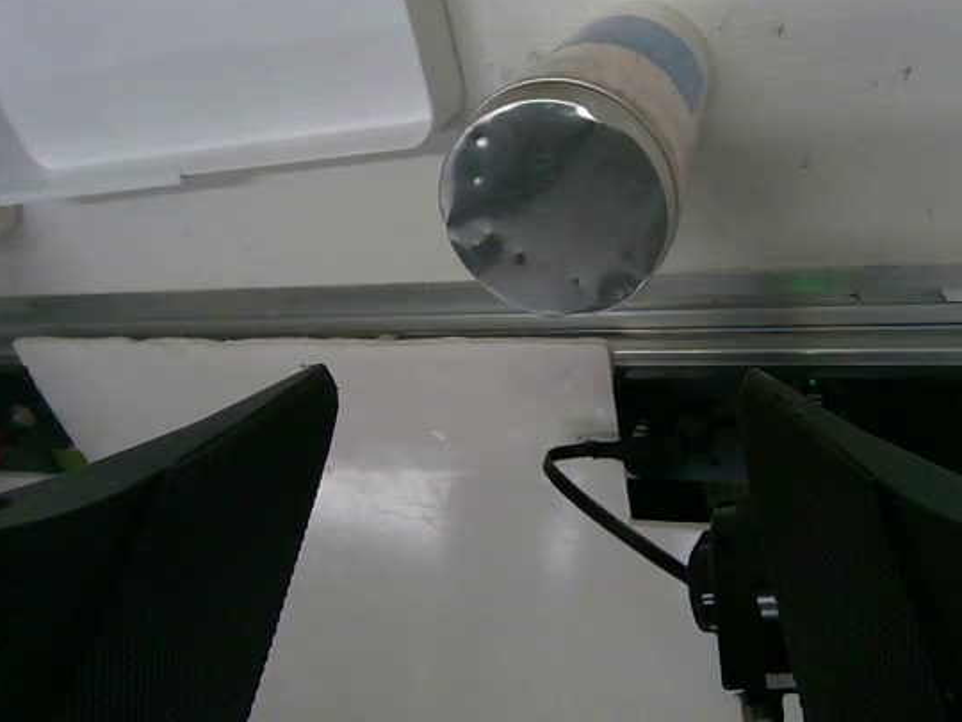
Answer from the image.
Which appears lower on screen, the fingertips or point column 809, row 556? Point column 809, row 556.
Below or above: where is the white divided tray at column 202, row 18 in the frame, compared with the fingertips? Above.
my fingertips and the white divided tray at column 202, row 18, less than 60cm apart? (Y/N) Y.
